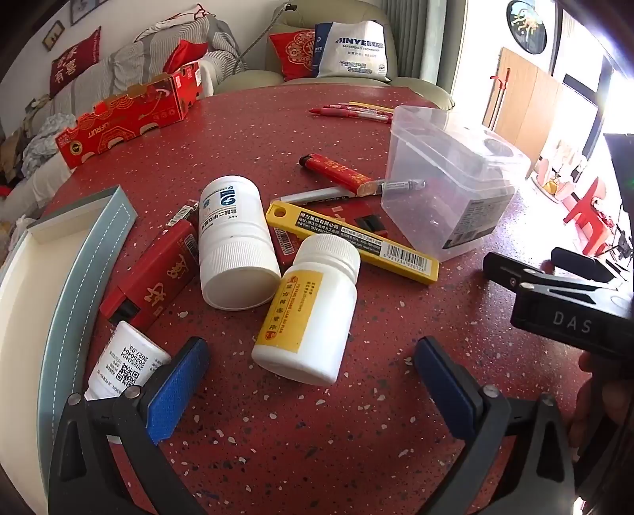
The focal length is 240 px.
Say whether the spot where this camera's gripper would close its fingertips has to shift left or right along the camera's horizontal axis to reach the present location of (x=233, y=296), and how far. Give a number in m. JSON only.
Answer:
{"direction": "left", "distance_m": 0.036}

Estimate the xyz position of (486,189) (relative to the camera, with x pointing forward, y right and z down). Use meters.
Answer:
(0.092, 0.086, -0.040)

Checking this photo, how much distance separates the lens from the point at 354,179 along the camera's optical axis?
157 millimetres

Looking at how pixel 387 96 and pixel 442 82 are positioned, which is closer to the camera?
pixel 387 96

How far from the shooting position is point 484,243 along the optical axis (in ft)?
0.500

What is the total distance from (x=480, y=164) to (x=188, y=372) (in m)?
0.154

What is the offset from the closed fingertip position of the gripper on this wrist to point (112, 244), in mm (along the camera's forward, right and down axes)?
(6, -148, -55)

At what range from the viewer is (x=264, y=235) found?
0.114m

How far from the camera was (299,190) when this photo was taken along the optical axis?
18.1 centimetres

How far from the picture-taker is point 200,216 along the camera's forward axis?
4.79 inches

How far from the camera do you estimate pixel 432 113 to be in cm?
11.0

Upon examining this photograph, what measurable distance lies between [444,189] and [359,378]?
0.102 meters

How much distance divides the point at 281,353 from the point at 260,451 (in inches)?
2.09

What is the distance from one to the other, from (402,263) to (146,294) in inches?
5.44

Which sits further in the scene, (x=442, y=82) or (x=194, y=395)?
(x=442, y=82)

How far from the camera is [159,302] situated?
117 millimetres

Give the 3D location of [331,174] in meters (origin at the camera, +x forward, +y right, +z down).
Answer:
(0.170, 0.015, -0.071)

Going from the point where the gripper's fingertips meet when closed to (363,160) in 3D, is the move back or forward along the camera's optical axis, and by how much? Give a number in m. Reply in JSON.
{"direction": "forward", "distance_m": 0.080}

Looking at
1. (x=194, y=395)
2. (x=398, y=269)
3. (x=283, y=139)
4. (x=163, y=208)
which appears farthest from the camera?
(x=283, y=139)

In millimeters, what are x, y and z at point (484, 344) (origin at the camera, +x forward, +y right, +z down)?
(109, 99, 42)

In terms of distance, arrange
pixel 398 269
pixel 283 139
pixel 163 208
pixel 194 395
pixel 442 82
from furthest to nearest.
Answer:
pixel 442 82, pixel 283 139, pixel 163 208, pixel 398 269, pixel 194 395

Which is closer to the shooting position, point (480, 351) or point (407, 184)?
point (480, 351)

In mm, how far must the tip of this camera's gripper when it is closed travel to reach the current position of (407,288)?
61

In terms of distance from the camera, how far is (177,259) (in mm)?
116

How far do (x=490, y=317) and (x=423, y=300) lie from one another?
0.049m

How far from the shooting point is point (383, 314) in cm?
12.2

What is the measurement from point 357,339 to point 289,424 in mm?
52
